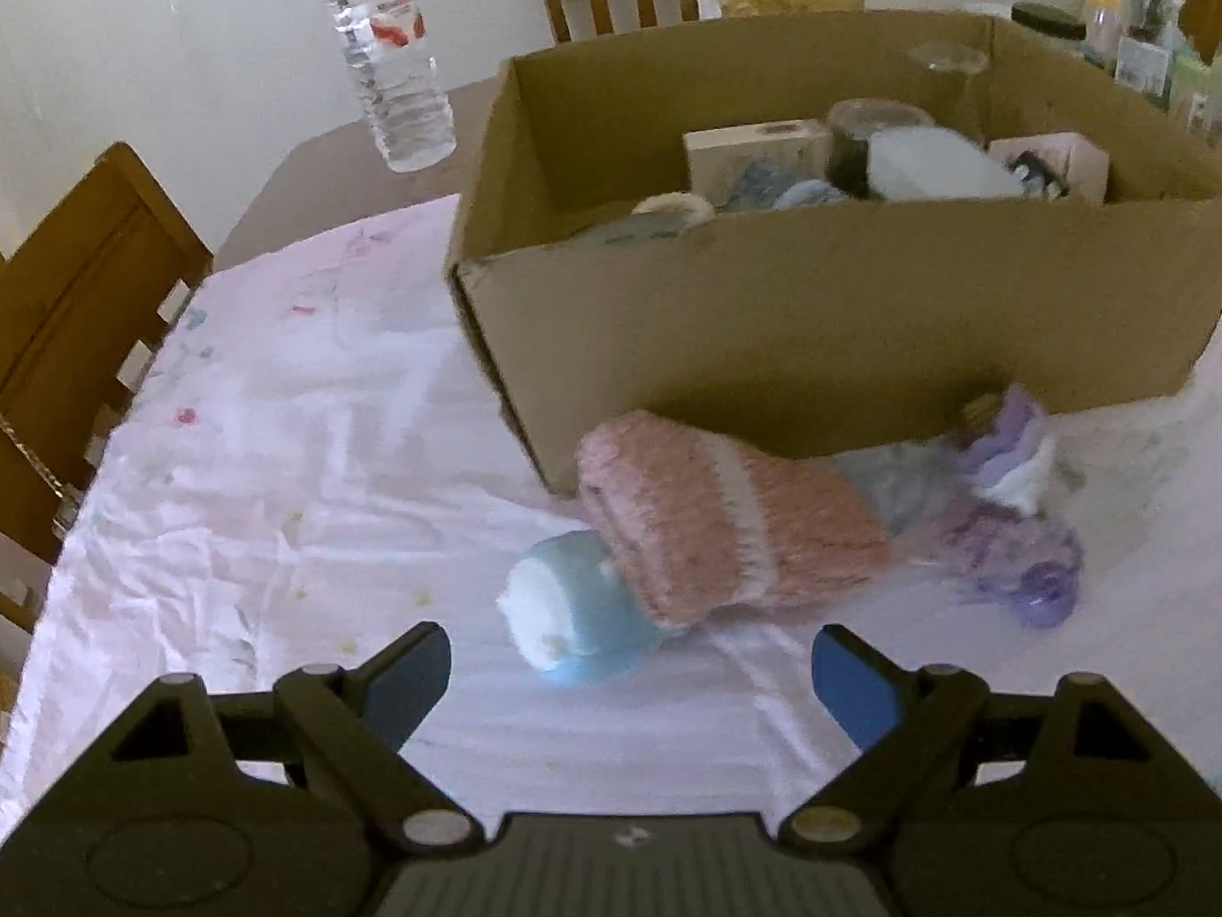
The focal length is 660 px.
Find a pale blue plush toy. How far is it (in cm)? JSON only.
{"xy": [577, 622], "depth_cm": 16.7}
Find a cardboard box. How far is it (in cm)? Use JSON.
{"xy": [833, 327], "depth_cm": 18.1}
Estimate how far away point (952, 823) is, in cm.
5.3
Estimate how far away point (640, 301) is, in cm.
17.1
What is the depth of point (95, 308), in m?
0.409
